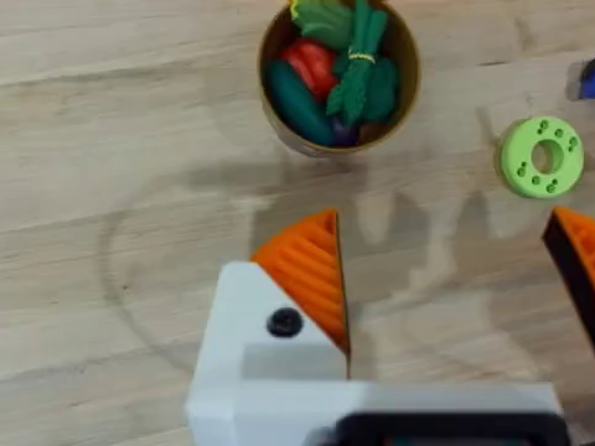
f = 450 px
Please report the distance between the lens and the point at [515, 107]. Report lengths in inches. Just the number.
18.6
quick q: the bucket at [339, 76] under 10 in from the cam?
No.
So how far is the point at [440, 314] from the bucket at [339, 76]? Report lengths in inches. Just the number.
10.4
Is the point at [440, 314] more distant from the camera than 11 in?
Yes.
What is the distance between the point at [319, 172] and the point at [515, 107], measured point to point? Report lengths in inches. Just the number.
8.8
